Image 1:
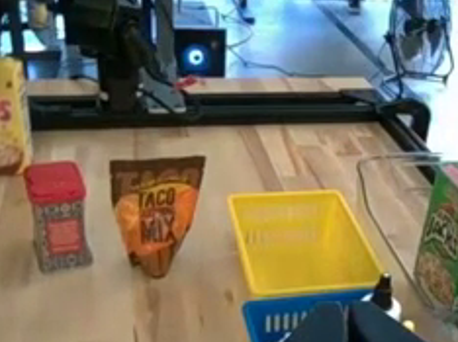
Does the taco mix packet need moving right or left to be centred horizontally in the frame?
right
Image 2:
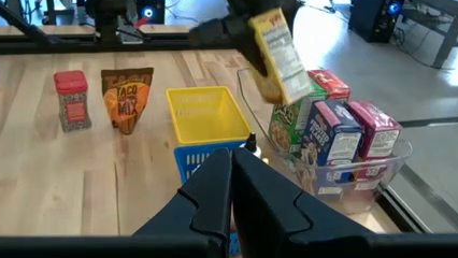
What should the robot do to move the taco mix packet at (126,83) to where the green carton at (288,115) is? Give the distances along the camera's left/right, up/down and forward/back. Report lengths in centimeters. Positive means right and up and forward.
[24.8, -5.0, -1.5]
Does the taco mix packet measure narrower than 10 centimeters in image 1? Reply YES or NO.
YES
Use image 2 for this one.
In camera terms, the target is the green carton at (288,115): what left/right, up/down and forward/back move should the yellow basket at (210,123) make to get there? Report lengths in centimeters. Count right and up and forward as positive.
[11.7, 1.5, -9.7]
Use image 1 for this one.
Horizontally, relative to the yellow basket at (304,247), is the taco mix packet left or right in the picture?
left
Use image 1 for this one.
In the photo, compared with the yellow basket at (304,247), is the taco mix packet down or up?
up
